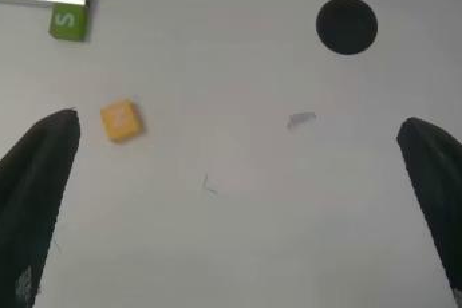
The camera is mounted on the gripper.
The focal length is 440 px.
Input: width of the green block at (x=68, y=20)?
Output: 3.3 centimeters
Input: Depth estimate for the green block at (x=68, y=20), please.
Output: 40.7 centimeters
